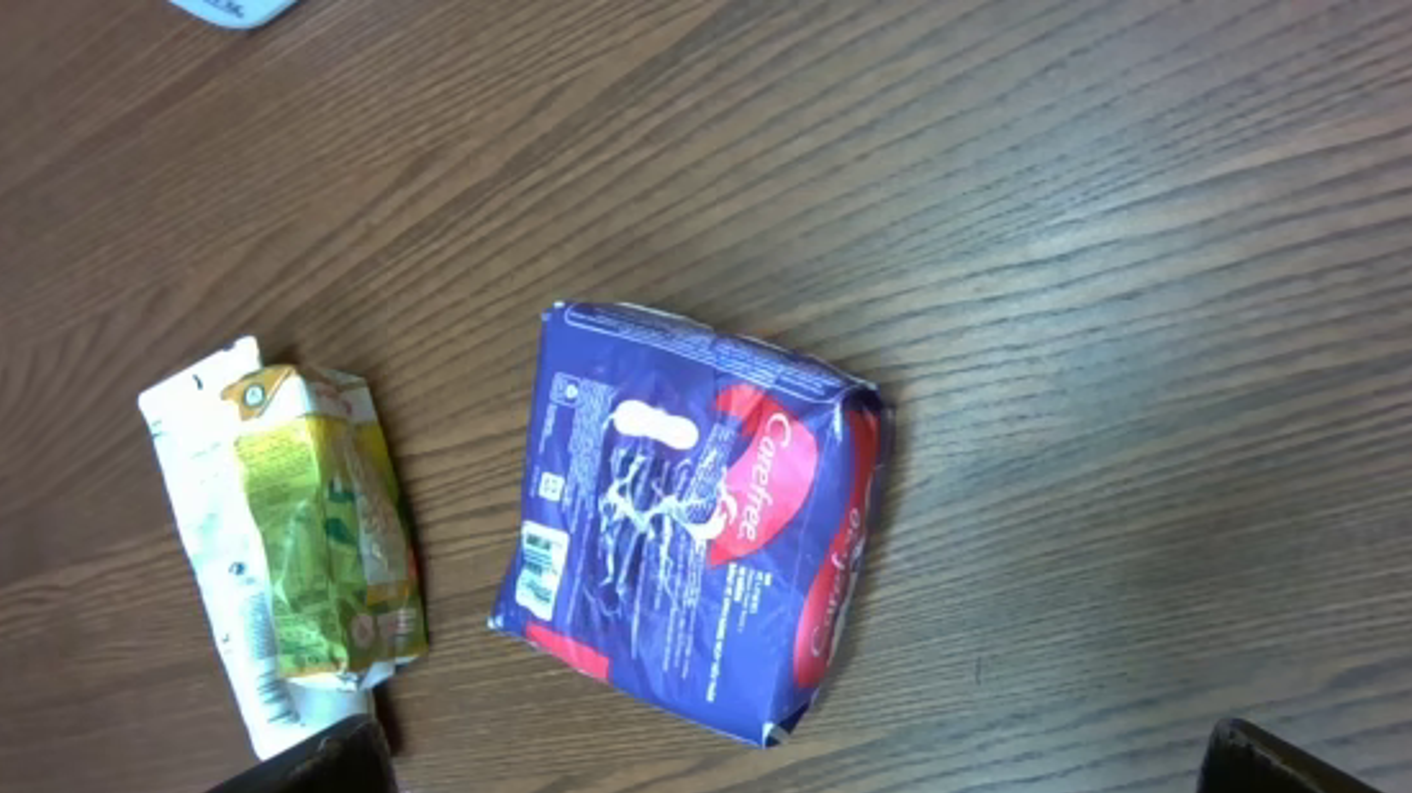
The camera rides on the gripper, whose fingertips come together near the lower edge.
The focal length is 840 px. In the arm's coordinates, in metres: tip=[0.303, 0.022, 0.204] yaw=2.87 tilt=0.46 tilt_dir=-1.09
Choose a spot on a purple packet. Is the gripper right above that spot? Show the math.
Purple packet: at (709, 440)
Spot straight below the gripper: (986, 501)
Gap right in the image ≈ -0.080 m
Gap up in the image ≈ 0.023 m
Image right, in the arm's axes = (cos(yaw), sin(yaw)) = (cos(2.87), sin(2.87)) = (-0.963, 0.268)
Image up, in the arm's axes = (-sin(yaw), cos(yaw)) = (-0.268, -0.963)
Move = gap right · image right + gap up · image up = -0.080 · (-0.963, 0.268) + 0.023 · (-0.268, -0.963) = (0.071, -0.044) m
Target = tip + move = (0.303, 0.022) + (0.071, -0.044) = (0.374, -0.022) m
Distance to move = √(0.071² + (-0.044)²) = 0.084 m
Lined up (within 0.02 m)? 0.084 ≥ 0.02, so no
